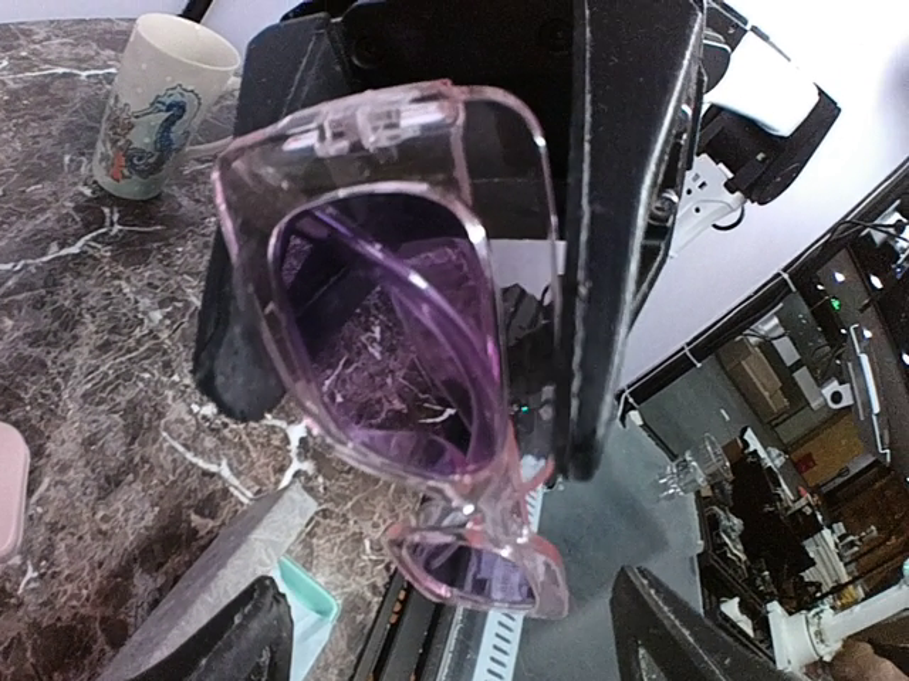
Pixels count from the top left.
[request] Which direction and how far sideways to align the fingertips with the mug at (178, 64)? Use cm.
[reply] Close to 18.7 cm left.
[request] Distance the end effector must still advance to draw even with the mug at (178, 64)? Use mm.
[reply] 257 mm in the pointing direction.
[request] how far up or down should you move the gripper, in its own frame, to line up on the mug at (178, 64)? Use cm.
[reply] You'd move 15.5 cm up.
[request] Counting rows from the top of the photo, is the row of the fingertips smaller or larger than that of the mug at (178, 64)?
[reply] The row number is larger for the fingertips.
